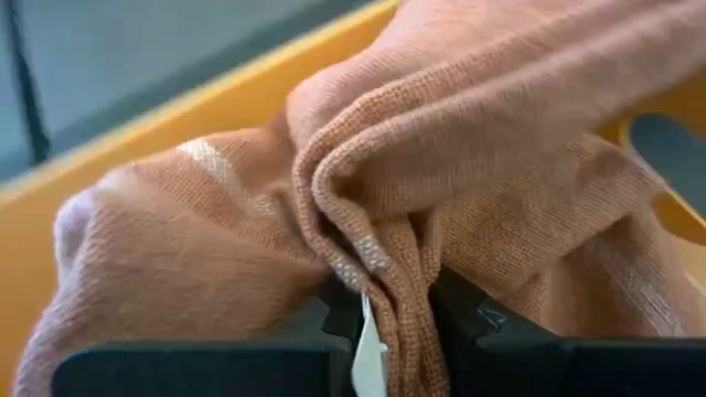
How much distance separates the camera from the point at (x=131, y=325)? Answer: From the viewpoint of this photo, the point at (x=131, y=325) is 8.3 centimetres away.
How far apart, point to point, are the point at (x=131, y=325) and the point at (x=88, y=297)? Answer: Measured point to point, the point at (x=131, y=325) and the point at (x=88, y=297) are 1.2 centimetres apart.
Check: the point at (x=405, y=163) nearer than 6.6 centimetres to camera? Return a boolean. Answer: False
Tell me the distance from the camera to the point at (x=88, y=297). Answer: The point at (x=88, y=297) has a depth from the camera of 8.2 centimetres.
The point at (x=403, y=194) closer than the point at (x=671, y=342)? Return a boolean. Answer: False
